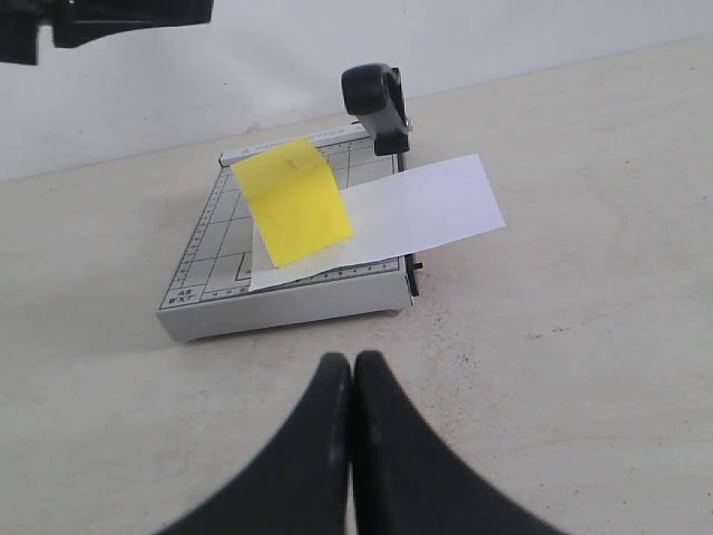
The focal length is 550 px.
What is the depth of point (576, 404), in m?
0.293
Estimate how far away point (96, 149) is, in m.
0.734
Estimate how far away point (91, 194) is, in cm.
67.2
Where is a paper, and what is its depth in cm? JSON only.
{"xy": [287, 184], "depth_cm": 36.2}
